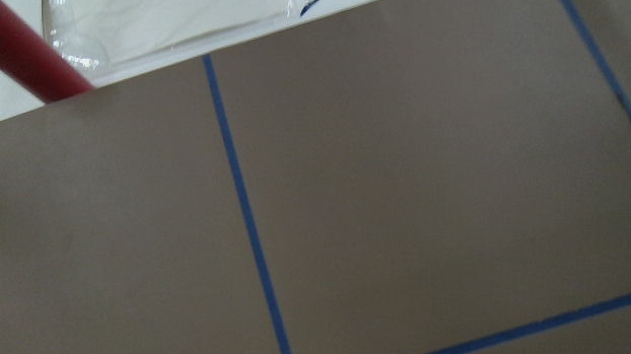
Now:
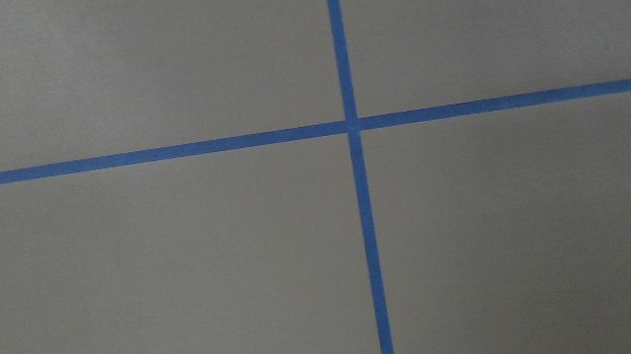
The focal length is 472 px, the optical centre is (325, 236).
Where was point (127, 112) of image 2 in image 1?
out of view
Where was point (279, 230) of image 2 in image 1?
out of view
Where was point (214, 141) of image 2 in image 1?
out of view
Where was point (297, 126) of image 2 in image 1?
out of view
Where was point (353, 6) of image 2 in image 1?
[287, 295]
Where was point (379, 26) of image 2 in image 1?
[310, 309]
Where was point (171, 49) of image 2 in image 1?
[145, 350]
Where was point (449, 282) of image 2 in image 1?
out of view
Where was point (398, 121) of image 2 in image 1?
out of view
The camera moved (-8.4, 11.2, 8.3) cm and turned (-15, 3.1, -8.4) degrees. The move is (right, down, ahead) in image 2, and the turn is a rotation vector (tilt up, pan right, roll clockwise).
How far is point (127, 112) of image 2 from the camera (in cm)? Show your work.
In image 1: out of view, so can't triangulate
Depth ~ 38.2 cm
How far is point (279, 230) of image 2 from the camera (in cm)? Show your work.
In image 1: out of view, so can't triangulate
Depth ~ 37.8 cm
